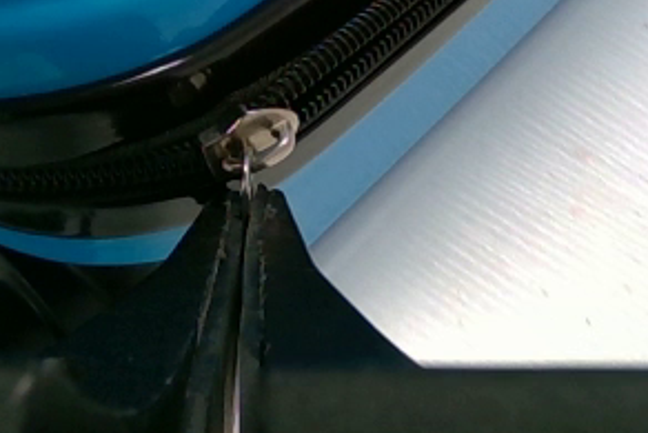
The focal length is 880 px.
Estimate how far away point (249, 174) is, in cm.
14.0
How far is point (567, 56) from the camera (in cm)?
30.8
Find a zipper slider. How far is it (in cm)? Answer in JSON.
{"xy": [262, 136], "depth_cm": 14.1}
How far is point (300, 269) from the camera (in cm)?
10.6
